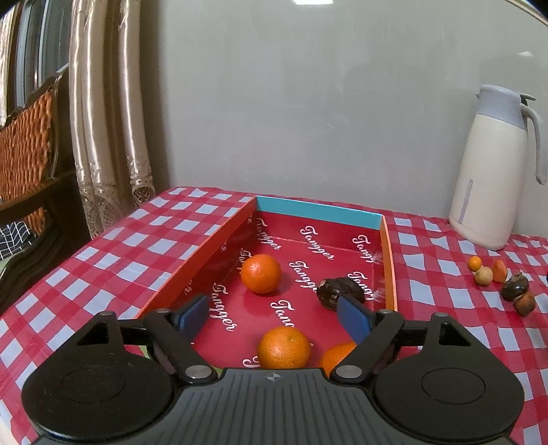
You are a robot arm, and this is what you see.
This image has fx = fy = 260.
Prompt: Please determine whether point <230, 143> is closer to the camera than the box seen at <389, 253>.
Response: no

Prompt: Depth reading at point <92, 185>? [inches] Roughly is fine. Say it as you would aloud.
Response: twenty inches

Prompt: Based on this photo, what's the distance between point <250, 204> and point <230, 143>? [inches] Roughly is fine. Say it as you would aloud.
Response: eleven inches

